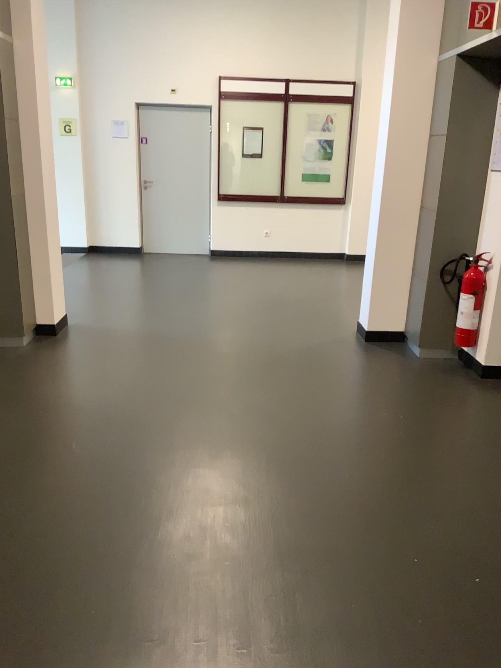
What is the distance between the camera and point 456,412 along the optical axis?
10.9 feet

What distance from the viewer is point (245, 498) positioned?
2.41 meters

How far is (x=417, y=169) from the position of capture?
411 cm

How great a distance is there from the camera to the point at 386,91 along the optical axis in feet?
13.1

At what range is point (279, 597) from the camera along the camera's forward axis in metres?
1.88

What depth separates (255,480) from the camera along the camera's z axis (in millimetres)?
2545

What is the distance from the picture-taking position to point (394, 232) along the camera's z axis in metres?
4.27

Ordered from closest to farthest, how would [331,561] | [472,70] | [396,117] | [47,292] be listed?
[331,561] < [472,70] < [396,117] < [47,292]

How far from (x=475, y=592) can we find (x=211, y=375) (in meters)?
2.13

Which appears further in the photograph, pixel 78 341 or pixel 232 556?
pixel 78 341

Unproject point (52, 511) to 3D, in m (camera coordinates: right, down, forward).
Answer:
(-0.82, 0.73, 2.28)

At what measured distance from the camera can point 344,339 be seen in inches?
179

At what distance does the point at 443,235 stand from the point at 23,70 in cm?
311

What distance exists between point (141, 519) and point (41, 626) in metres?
0.58

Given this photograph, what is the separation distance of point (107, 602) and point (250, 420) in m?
1.42

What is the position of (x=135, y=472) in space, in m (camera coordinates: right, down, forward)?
(-0.53, 0.65, 2.57)

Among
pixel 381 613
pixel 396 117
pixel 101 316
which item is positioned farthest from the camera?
pixel 101 316

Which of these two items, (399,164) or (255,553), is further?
(399,164)

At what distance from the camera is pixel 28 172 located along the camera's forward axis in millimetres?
3947

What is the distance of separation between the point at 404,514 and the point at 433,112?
2.91 meters

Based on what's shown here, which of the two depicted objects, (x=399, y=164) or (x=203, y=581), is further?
(x=399, y=164)

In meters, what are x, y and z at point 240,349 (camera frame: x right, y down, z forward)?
(-0.09, 0.13, 4.20)

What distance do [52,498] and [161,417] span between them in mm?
843
